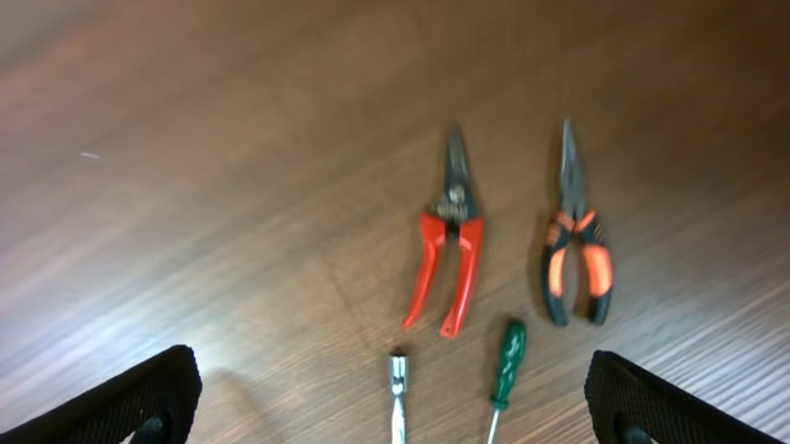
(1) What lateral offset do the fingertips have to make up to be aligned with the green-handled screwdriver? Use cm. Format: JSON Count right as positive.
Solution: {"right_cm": 9.6}
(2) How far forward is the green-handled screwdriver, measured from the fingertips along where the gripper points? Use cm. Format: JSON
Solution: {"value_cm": 17.6}
